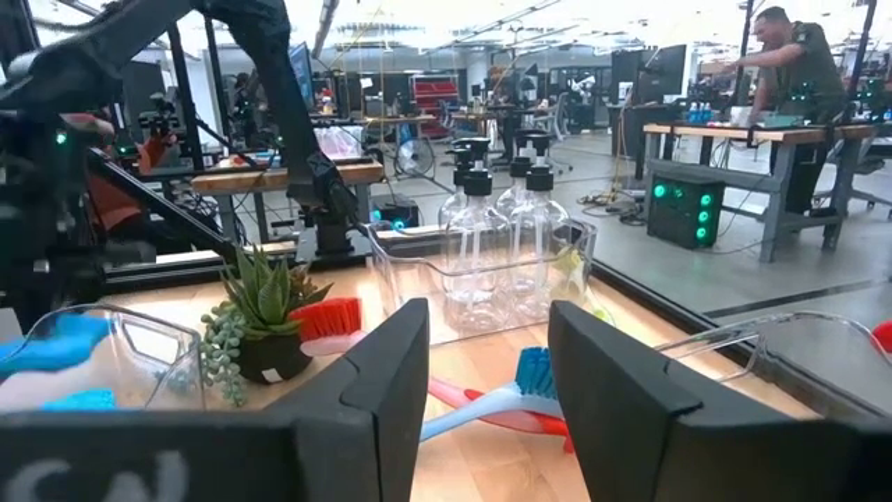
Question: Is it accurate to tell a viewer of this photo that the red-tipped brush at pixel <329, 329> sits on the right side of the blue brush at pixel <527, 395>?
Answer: no

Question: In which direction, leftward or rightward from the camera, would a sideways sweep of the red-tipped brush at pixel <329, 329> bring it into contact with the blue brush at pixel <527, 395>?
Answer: rightward

